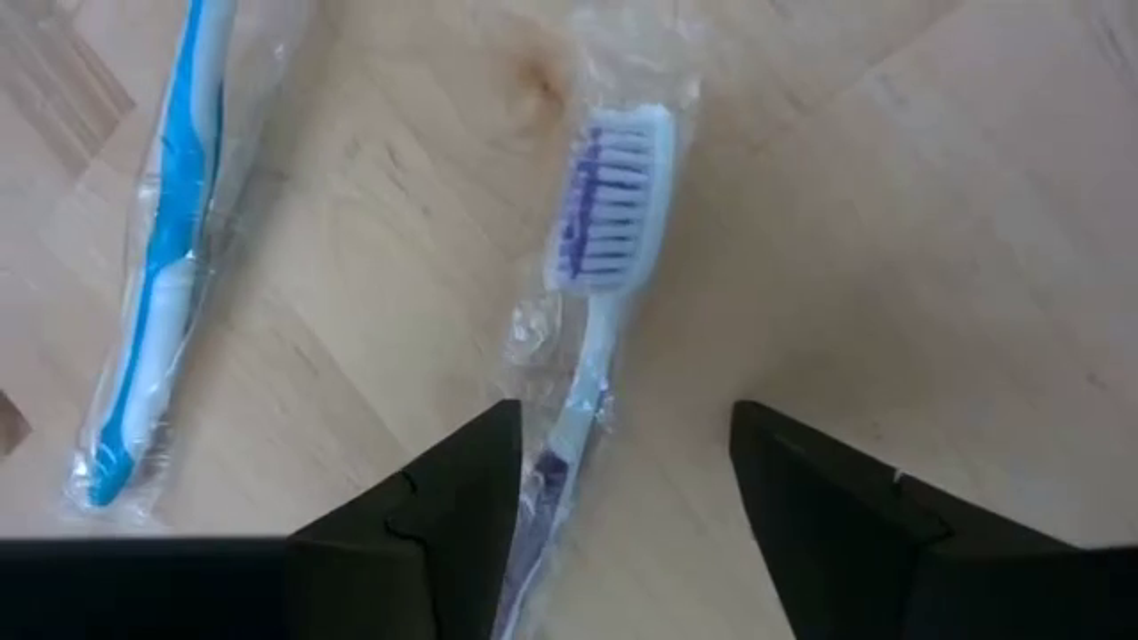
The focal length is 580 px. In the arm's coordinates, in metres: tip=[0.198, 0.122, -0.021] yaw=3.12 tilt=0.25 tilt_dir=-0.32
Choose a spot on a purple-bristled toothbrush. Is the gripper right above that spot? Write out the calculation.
Purple-bristled toothbrush: pixel (601, 326)
Where the gripper would land: (627, 420)
Error right in the image ≈ -0.003 m
Error up in the image ≈ 0.022 m
Image right, in the arm's axes = (cos(yaw), sin(yaw)) = (cos(3.12), sin(3.12)) = (-1.000, 0.022)
Image up, in the arm's axes = (-sin(yaw), cos(yaw)) = (-0.022, -1.000)
Move = error right × image right + error up × image up = -0.003 × (-1.000, 0.022) + 0.022 × (-0.022, -1.000) = (0.003, -0.022) m
New position = tip + move = (0.198, 0.122) + (0.003, -0.022) = (0.201, 0.100) m
Length of the move = √(0.003² + (-0.022)²) = 0.022 m
Lined up (within 0.02 m)? 0.022 ≥ 0.02, so no
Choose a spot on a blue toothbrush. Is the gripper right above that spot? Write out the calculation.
Blue toothbrush: pixel (152, 304)
Where the gripper would land: (627, 420)
Error right in the image ≈ -0.088 m
Error up in the image ≈ 0.022 m
Image right, in the arm's axes = (cos(yaw), sin(yaw)) = (cos(3.12), sin(3.12)) = (-1.000, 0.022)
Image up, in the arm's axes = (-sin(yaw), cos(yaw)) = (-0.022, -1.000)
Move = error right × image right + error up × image up = -0.088 × (-1.000, 0.022) + 0.022 × (-0.022, -1.000) = (0.088, -0.024) m
New position = tip + move = (0.198, 0.122) + (0.088, -0.024) = (0.286, 0.098) m
Length of the move = √(0.088² + (-0.024)²) = 0.091 m
Lined up (within 0.02 m)? 0.091 ≥ 0.02, so no
